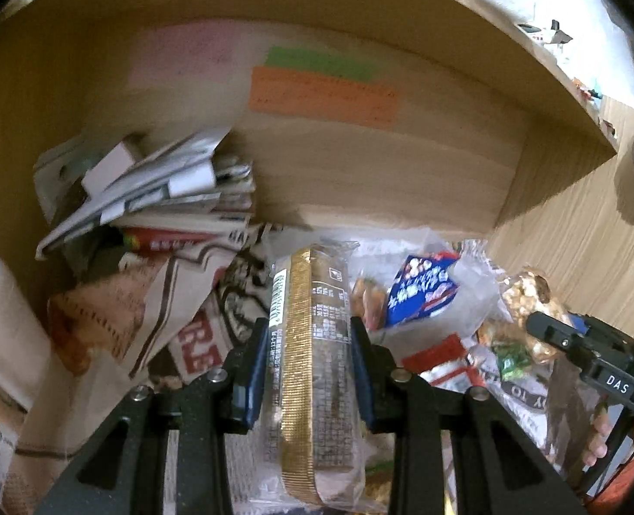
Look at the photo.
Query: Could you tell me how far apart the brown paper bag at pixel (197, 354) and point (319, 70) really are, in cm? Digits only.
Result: 36.3
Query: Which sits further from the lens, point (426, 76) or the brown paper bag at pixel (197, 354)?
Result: point (426, 76)
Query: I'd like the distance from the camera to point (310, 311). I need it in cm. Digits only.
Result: 10.3
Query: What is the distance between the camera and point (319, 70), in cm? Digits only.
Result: 28.5
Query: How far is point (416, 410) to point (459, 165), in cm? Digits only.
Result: 45.9
